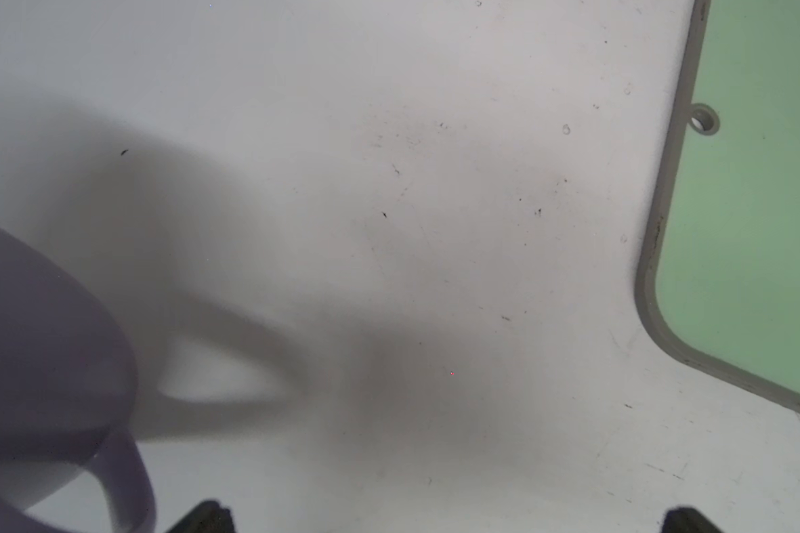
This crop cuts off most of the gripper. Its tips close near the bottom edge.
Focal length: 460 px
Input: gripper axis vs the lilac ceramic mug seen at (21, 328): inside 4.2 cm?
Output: Nope
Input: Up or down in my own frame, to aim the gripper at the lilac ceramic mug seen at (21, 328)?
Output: Up
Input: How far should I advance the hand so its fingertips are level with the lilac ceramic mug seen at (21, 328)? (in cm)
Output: 2.4 cm
